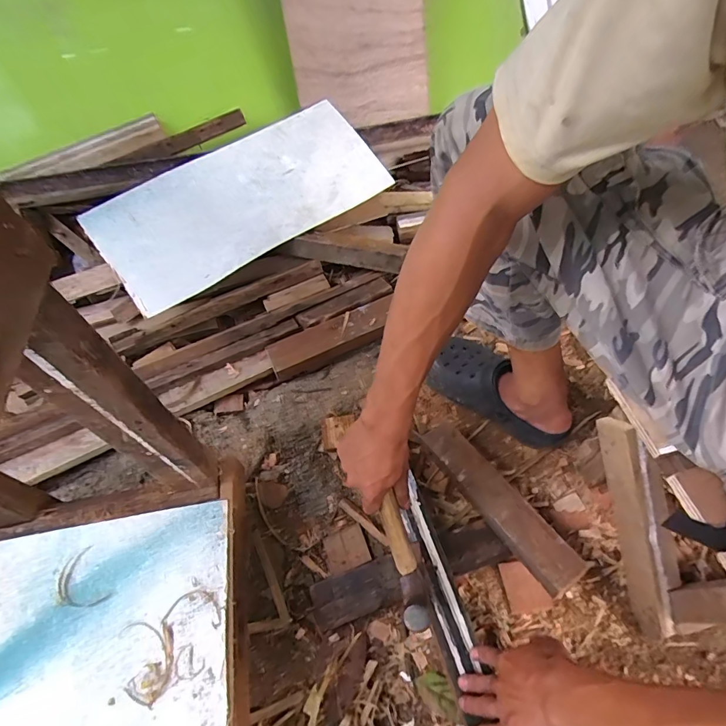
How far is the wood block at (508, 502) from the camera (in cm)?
62.6
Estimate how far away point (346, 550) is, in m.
0.653
